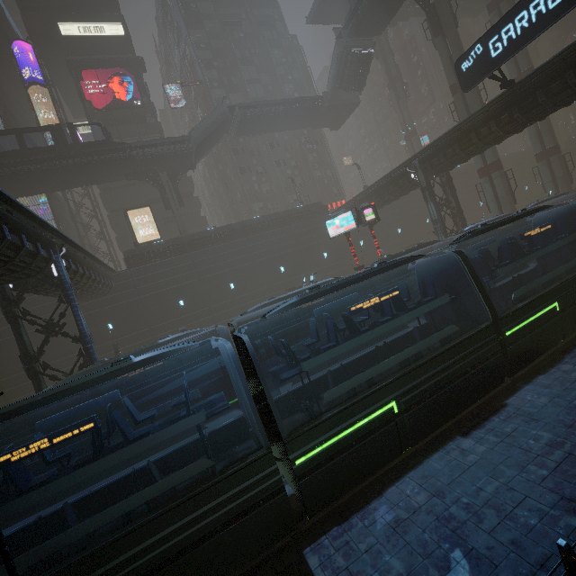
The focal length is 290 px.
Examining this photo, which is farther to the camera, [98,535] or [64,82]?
[64,82]

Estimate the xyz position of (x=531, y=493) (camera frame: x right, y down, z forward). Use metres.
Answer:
(5.01, 4.23, 5.93)

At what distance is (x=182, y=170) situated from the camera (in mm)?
34406

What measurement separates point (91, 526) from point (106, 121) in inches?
1908

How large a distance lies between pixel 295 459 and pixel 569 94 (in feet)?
75.1

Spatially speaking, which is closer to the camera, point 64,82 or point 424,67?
point 64,82

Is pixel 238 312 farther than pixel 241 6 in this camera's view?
No

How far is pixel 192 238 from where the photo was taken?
3083 cm

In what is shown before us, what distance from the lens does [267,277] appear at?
32938mm

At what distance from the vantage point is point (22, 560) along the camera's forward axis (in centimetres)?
529

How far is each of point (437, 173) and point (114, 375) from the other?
26646 mm

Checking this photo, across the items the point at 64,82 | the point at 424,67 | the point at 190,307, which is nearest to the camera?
the point at 190,307

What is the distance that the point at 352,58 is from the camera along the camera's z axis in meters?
33.7

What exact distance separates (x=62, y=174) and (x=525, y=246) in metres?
37.9

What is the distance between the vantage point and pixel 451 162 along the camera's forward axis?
2258cm

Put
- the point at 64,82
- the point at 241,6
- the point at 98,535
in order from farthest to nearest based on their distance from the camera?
the point at 241,6
the point at 64,82
the point at 98,535

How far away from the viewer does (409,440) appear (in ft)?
27.7

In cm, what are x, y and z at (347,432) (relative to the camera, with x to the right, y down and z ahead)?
(156, 377, 752)

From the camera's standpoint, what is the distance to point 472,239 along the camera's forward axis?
20.5 metres

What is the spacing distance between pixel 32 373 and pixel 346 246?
104 ft

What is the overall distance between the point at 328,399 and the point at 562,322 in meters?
10.4

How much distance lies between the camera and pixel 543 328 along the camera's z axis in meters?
10.7

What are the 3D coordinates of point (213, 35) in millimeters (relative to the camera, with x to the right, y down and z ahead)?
(-11706, -39801, 45406)
